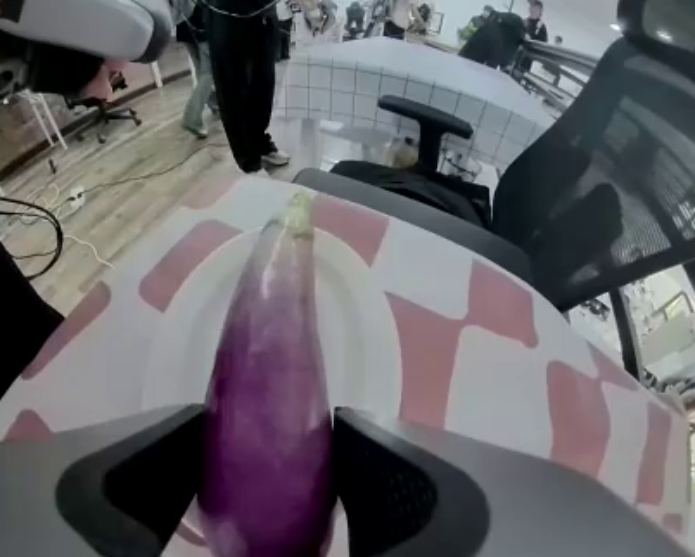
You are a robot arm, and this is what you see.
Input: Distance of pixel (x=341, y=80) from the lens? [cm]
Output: roughly 64.7 cm
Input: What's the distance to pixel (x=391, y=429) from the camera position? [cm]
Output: roughly 9.0 cm
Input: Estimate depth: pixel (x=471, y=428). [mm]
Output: roughly 138 mm
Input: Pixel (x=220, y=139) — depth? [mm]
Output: roughly 1648 mm
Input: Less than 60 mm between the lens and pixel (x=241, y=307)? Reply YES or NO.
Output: NO
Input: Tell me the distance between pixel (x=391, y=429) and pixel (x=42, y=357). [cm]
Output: roughly 20.7 cm
